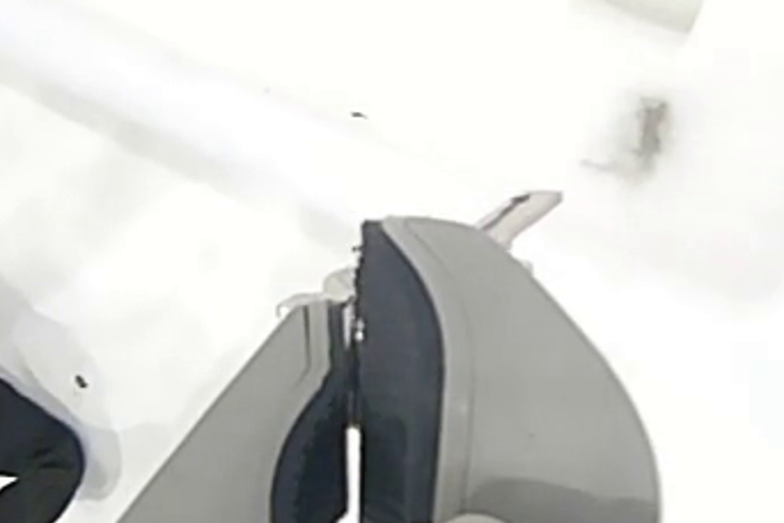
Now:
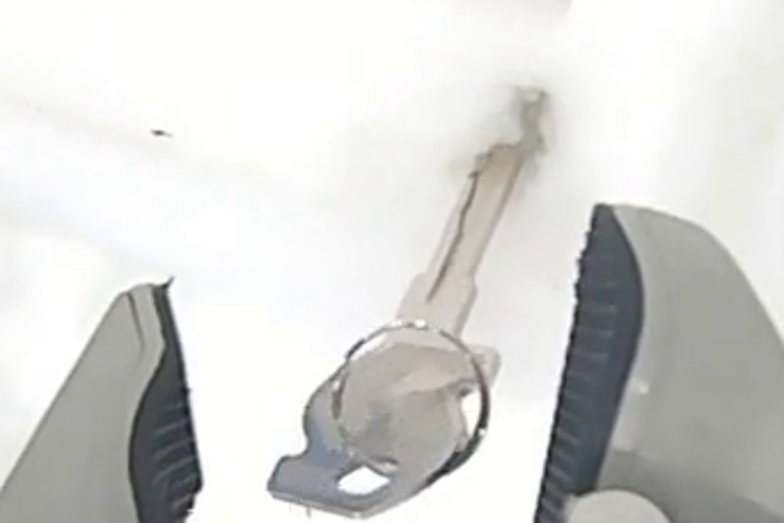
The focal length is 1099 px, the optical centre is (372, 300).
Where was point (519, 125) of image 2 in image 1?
[641, 129]
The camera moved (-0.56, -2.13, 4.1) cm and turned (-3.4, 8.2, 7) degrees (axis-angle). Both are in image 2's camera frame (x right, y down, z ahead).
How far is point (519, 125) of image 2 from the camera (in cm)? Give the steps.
Match in image 1: (641, 129)
Lens distortion: small
Corrected for the turn = (641, 129) rotated by (3.4, -8.2, -7) degrees = (455, 44)
Shift in y = 44 - 125 = -81 px
Pixels from centre = 44 - 300 = -256 px
Depth = (focal length × move down - pixels from centre × move ahead) / shift = (1099 × (-2.13) - (-256) × 4.1) / (-81) = (-2340.87 - (-1049.6)) / (-81) = -1291.27 / (-81) = 15.9 cm
